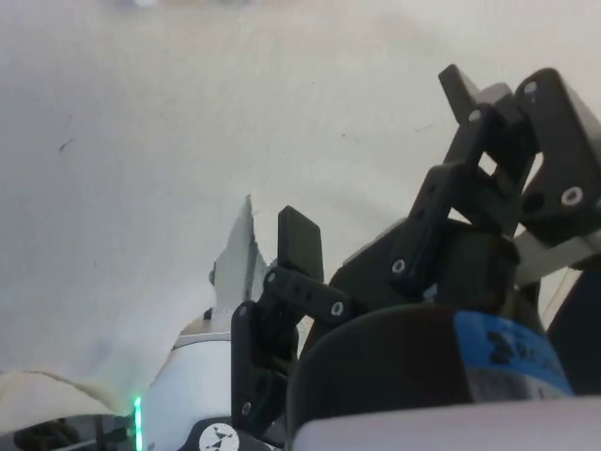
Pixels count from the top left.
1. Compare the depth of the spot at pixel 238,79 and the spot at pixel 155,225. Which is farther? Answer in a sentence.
Of the spot at pixel 238,79 and the spot at pixel 155,225, the more remote from the camera is the spot at pixel 155,225.
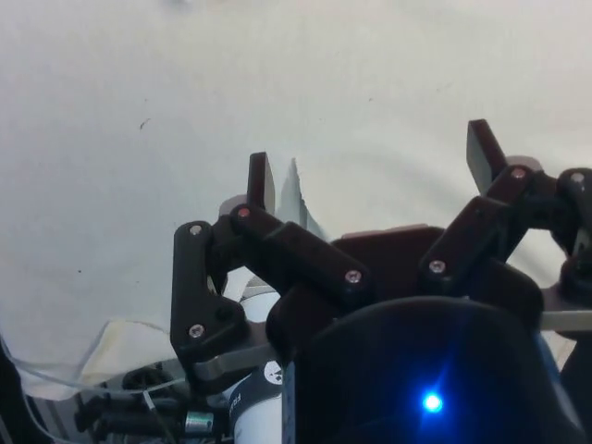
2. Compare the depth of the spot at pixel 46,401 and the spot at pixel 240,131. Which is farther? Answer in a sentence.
Of the spot at pixel 46,401 and the spot at pixel 240,131, the more remote from the camera is the spot at pixel 46,401.
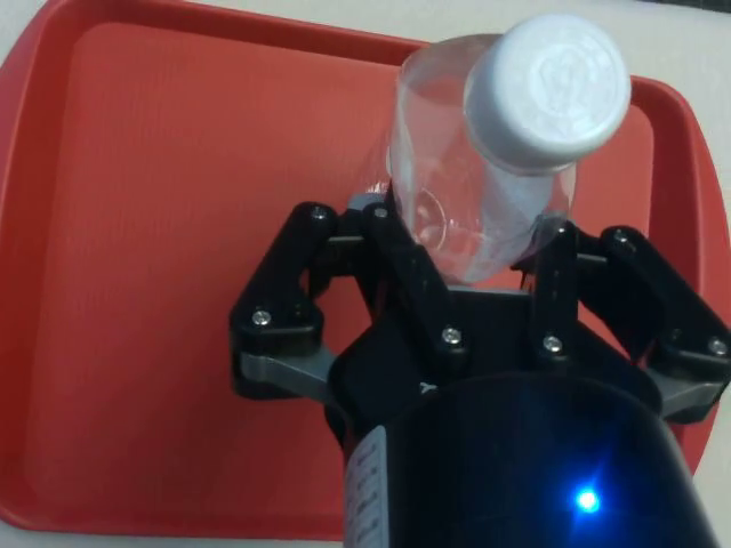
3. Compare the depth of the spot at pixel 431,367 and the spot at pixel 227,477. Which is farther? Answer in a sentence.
Of the spot at pixel 431,367 and the spot at pixel 227,477, the more remote from the camera is the spot at pixel 227,477.
